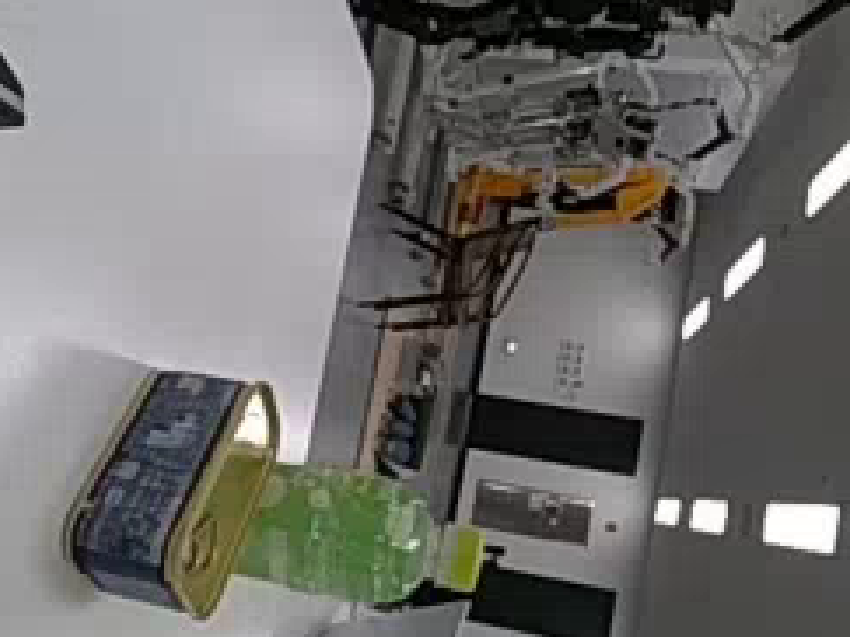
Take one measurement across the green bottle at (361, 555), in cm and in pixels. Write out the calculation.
Physical span ≈ 5.7 cm
Opposite edges: (351, 600), (380, 481)
Span in pixels = √((380 - 351)² + (600 - 481)²) = 122 px
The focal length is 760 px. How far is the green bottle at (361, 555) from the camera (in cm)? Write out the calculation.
Depth = focal length · physical span / span in pixels = 760 · 5.7 / 122 = 35.5 cm
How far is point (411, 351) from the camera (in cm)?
517.8
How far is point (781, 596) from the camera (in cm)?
499.3
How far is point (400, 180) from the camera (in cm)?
418.7
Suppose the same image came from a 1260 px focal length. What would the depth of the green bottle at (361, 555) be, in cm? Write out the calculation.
Depth = focal length · physical span / span in pixels = 1260 · 5.7 / 122 = 58.9 cm
